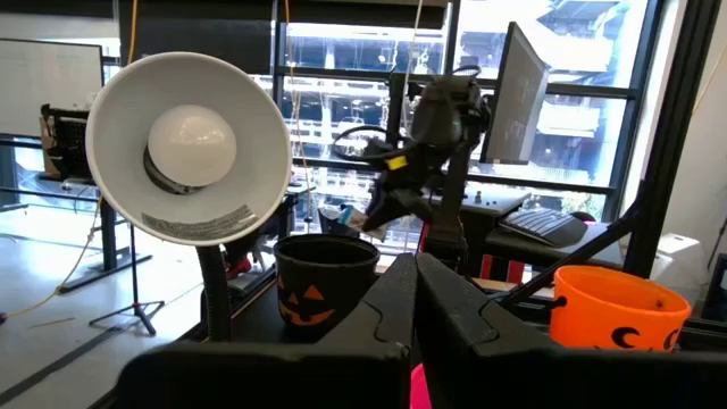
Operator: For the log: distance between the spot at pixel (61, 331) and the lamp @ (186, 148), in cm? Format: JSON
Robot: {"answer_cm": 246.2}
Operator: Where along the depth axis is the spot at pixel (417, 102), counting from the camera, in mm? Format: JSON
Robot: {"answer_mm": 502}
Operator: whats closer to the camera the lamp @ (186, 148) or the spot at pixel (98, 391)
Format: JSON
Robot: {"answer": "lamp @ (186, 148)"}
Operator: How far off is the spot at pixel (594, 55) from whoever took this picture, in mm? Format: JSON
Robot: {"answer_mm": 2935}
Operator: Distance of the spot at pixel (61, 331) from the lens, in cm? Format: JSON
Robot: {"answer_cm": 201.6}
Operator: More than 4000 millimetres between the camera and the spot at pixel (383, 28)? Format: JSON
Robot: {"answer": false}
